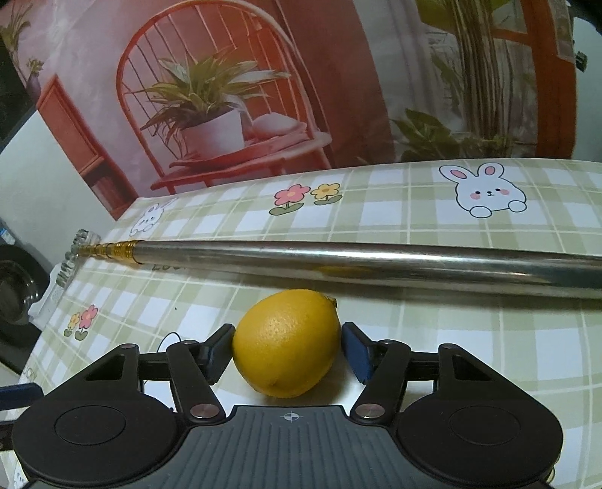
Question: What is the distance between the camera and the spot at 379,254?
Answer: around 16.5 cm

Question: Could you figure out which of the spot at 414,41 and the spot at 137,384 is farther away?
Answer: the spot at 414,41

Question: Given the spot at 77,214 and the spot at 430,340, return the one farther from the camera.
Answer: the spot at 77,214

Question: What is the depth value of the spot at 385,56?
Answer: around 32.5 cm

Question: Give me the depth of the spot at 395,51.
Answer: around 31.2 cm

